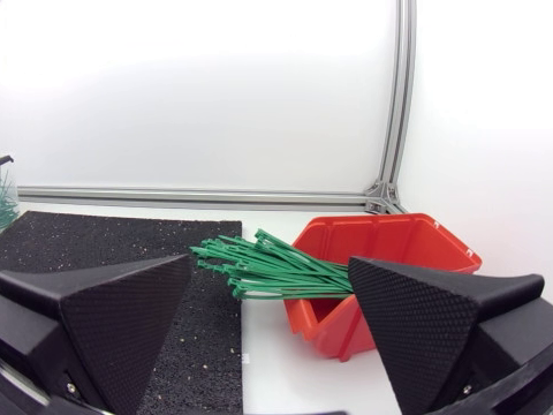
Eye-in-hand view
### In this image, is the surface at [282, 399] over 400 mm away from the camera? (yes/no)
no

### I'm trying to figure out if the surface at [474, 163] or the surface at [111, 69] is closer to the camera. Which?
the surface at [474, 163]

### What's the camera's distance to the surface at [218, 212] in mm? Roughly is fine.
596 mm

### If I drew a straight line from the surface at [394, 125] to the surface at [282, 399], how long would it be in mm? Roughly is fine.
600 mm

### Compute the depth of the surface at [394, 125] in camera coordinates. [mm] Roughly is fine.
569 mm

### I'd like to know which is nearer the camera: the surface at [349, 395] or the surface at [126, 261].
the surface at [349, 395]

